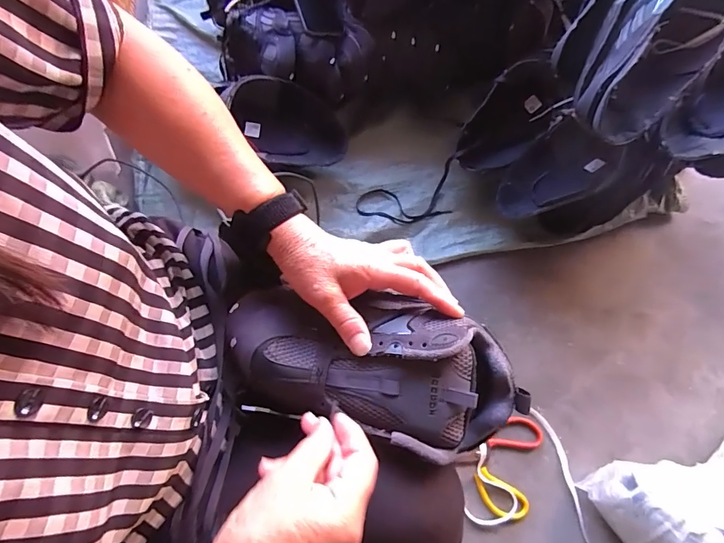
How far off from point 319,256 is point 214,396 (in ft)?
0.484

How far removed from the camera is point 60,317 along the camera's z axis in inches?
8.19

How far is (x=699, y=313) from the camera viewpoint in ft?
2.739

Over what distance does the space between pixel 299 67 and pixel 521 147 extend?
1.440 feet

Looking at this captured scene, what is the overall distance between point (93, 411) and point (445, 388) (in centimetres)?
23.5

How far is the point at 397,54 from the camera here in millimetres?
772

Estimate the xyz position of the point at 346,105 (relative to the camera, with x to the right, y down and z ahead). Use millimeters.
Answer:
(-31, -326, 812)

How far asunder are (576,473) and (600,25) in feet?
2.405

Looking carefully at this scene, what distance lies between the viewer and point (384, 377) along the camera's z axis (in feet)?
1.089

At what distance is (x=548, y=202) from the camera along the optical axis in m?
0.726

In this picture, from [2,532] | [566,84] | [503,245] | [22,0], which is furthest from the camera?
[503,245]

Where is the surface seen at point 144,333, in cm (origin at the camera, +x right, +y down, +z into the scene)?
(-14.7, 4.2, 27.9)

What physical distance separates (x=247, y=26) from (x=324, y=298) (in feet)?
2.243

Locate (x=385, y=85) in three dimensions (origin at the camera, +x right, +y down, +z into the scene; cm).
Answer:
(4.5, -36.5, 81.1)

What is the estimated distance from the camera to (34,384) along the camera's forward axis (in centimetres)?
20.0

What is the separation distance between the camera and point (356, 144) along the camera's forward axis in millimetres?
871

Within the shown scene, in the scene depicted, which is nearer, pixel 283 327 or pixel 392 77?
pixel 283 327

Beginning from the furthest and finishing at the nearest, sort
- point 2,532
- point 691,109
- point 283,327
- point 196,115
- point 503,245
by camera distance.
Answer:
point 503,245 → point 691,109 → point 283,327 → point 196,115 → point 2,532

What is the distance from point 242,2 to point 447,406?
2.697 ft

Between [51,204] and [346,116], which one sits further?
[346,116]

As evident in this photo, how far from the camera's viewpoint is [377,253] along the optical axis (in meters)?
0.366

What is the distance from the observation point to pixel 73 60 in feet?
0.843

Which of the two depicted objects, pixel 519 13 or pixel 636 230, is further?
pixel 636 230
